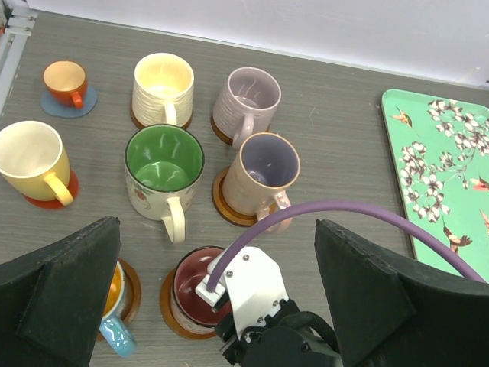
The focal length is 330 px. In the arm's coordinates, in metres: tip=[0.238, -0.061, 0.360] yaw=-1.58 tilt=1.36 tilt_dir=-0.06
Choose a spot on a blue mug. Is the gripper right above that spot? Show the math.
Blue mug: at (118, 336)
Spot straight below the gripper: (164, 311)
Offset right in the picture ~ -0.051 m
Offset up in the picture ~ -0.035 m
Picture right, in the arm's axes = (cos(yaw), sin(yaw)) = (cos(-1.58), sin(-1.58)) = (-0.009, -1.000)
Picture up, in the arm's axes = (-sin(yaw), cos(yaw)) = (1.000, -0.009)
Move = offset right * picture right + offset up * picture up = -0.051 * (-0.009, -1.000) + (-0.035) * (1.000, -0.009) = (-0.035, 0.051) m
Goal = tip + move = (0.238, -0.061) + (-0.035, 0.051) = (0.203, -0.010) m
Length of the move = sqrt((-0.035)**2 + 0.051**2) = 0.062 m
Lined up (within 0.02 m)? 0.062 >= 0.02, so no
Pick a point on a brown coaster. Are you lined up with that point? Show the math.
Brown coaster: at (164, 293)
Spot straight below the gripper: (164, 311)
Offset right in the picture ~ -0.001 m
Offset up in the picture ~ 0.023 m
Picture right, in the arm's axes = (cos(yaw), sin(yaw)) = (cos(-1.58), sin(-1.58)) = (-0.009, -1.000)
Picture up, in the arm's axes = (-sin(yaw), cos(yaw)) = (1.000, -0.009)
Move = offset right * picture right + offset up * picture up = -0.001 * (-0.009, -1.000) + 0.023 * (1.000, -0.009) = (0.023, 0.001) m
Goal = tip + move = (0.238, -0.061) + (0.023, 0.001) = (0.261, -0.060) m
Length of the move = sqrt(0.023**2 + 0.001**2) = 0.023 m
Lined up (within 0.02 m)? 0.023 >= 0.02, so no
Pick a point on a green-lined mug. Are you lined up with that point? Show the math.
Green-lined mug: at (164, 153)
Spot straight below the gripper: (164, 311)
Offset right in the picture ~ -0.020 m
Offset up in the picture ~ 0.222 m
Picture right, in the arm's axes = (cos(yaw), sin(yaw)) = (cos(-1.58), sin(-1.58)) = (-0.009, -1.000)
Picture up, in the arm's axes = (-sin(yaw), cos(yaw)) = (1.000, -0.009)
Move = offset right * picture right + offset up * picture up = -0.020 * (-0.009, -1.000) + 0.222 * (1.000, -0.009) = (0.222, 0.018) m
Goal = tip + move = (0.238, -0.061) + (0.222, 0.018) = (0.460, -0.043) m
Length of the move = sqrt(0.222**2 + 0.018**2) = 0.223 m
Lined up (within 0.02 m)? 0.223 >= 0.02, so no
